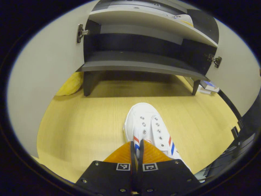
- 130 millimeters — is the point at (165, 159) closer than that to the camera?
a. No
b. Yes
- b
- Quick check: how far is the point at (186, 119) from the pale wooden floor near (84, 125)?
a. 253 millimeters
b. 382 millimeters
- a
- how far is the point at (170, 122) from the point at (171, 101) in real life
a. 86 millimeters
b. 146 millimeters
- a
